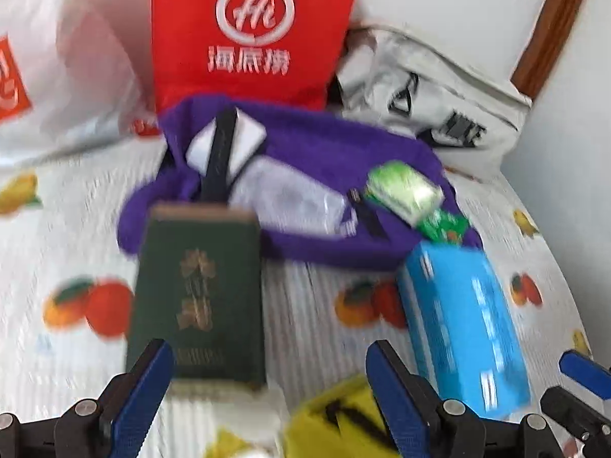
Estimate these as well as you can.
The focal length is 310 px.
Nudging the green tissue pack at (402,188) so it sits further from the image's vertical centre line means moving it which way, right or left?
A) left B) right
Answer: B)
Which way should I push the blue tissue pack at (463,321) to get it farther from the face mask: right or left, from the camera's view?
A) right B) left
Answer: A)
